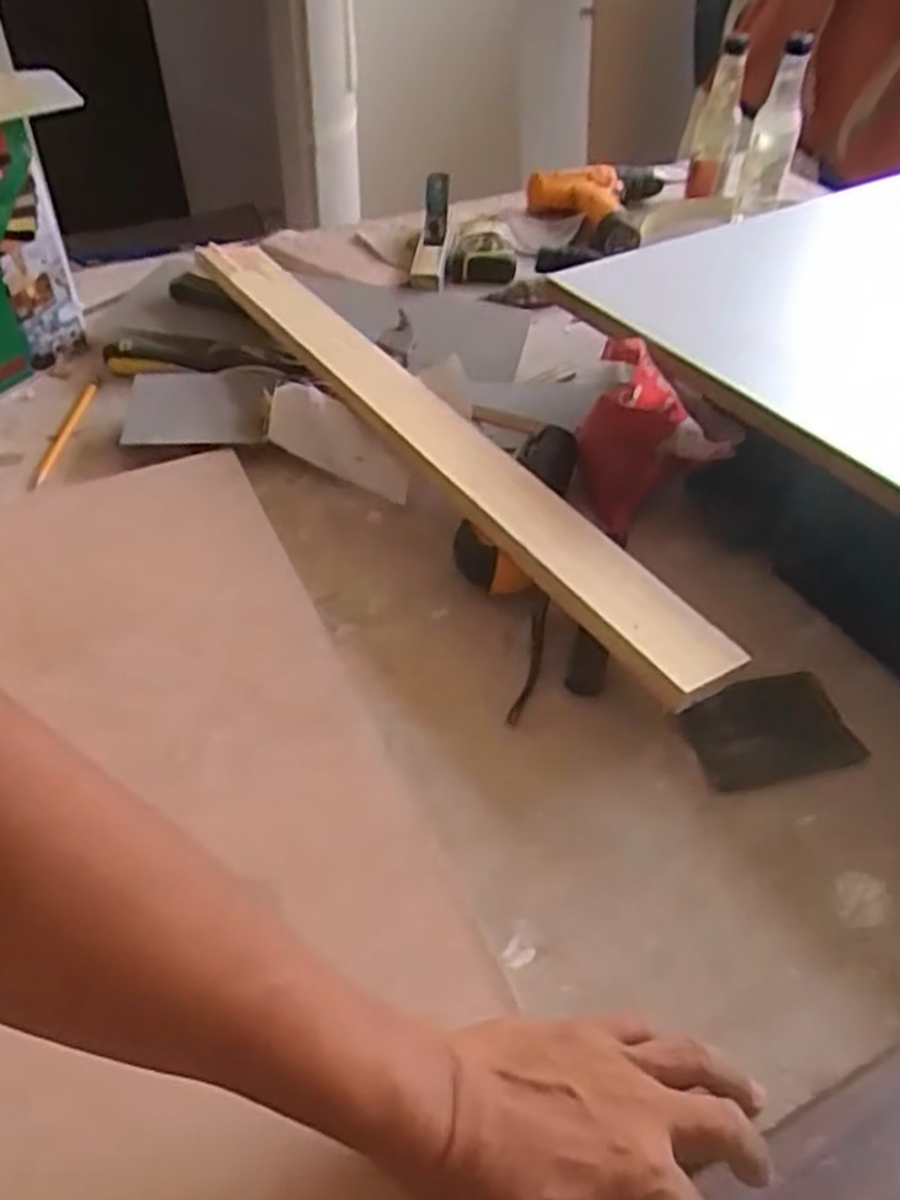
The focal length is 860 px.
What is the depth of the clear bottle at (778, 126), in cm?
108.7
